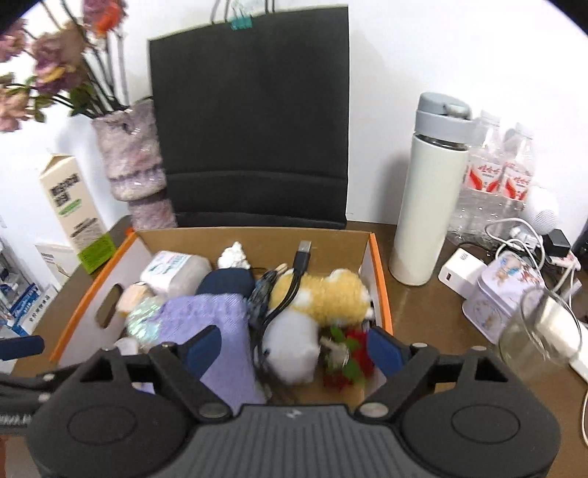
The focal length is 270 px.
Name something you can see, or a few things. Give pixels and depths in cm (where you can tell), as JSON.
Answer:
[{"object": "cloth", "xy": [217, 316], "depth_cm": 25.8}, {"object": "clear glass", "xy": [540, 330]}, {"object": "plush toy", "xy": [323, 294], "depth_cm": 26.4}, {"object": "white bottle", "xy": [429, 198], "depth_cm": 25.8}, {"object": "printed tin", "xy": [502, 294], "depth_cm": 24.0}, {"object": "white charger", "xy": [459, 275], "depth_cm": 31.5}]

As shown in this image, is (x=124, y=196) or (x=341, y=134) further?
(x=124, y=196)

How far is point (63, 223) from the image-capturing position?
1.013 ft

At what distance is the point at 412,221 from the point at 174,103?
321mm

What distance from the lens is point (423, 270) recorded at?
1.059 feet

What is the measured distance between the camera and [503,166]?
29.8 cm

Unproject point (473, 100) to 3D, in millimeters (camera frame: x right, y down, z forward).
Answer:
(255, -237, 278)

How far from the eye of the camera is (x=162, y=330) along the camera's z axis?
237 mm

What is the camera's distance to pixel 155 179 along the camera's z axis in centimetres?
35.9

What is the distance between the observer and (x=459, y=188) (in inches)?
9.83

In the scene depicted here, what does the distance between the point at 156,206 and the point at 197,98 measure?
19.9 centimetres

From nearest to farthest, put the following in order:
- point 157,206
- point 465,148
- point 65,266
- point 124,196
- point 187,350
point 187,350 → point 465,148 → point 124,196 → point 157,206 → point 65,266

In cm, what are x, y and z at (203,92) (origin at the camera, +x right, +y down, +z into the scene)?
(-10.8, -20.2, 26.1)

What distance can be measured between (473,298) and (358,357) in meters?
0.174

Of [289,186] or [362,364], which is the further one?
[289,186]

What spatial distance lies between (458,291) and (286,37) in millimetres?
371

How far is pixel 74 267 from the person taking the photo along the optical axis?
775 millimetres

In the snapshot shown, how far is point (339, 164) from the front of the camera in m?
0.286
